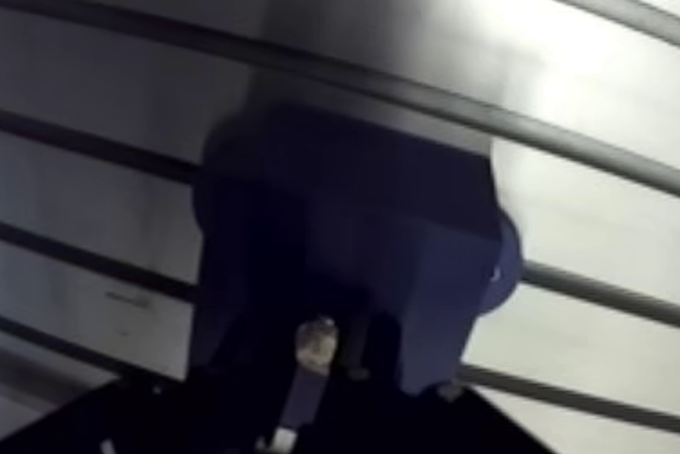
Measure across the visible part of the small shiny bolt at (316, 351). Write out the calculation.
Actual size ≈ 1.4 cm
Endpoints: (316, 317), (316, 371)
Size in the image = 371 − 317 = 54 px
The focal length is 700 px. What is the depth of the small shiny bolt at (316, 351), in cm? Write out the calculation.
Distance from the camera = focal length × actual size / size in the image = 700 × 1.4 / 54 = 18.1 cm
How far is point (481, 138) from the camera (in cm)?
23.1
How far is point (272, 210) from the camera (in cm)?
16.7
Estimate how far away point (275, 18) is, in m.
0.214
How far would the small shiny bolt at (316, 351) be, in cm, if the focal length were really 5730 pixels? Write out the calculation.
Distance from the camera = focal length × actual size / size in the image = 5730 × 1.4 / 54 = 148.6 cm
